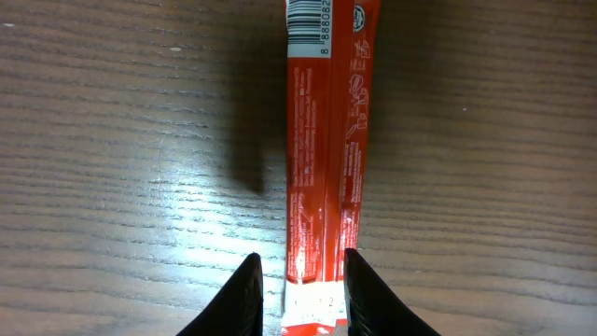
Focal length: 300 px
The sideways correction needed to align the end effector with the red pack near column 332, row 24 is 11 millimetres right.
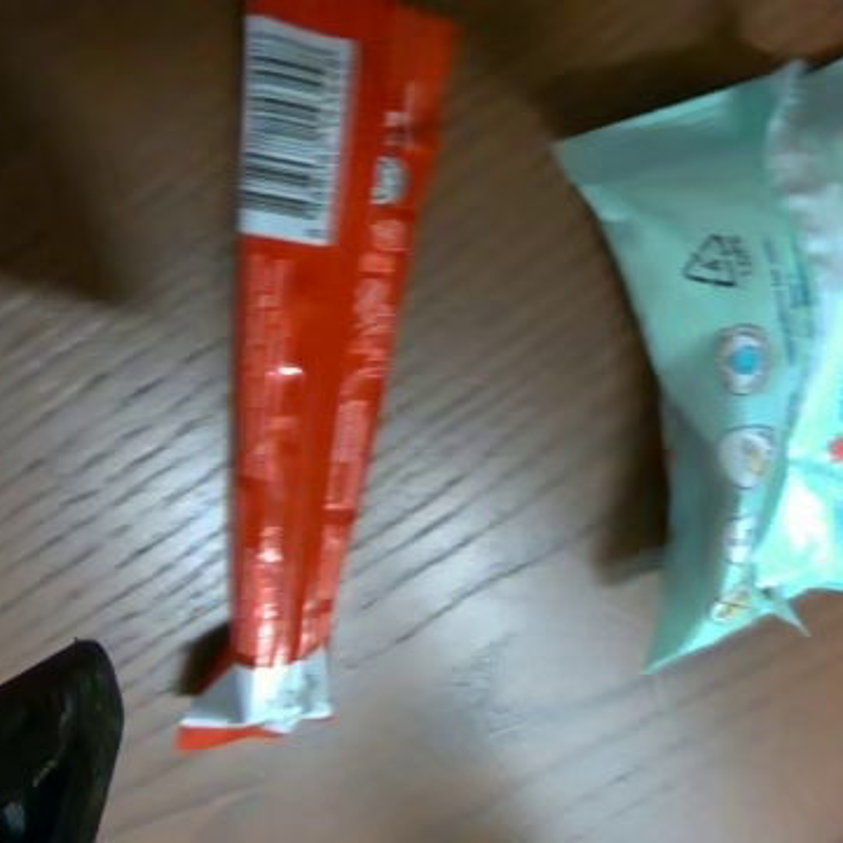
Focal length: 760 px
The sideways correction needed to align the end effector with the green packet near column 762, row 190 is 51 millimetres right.
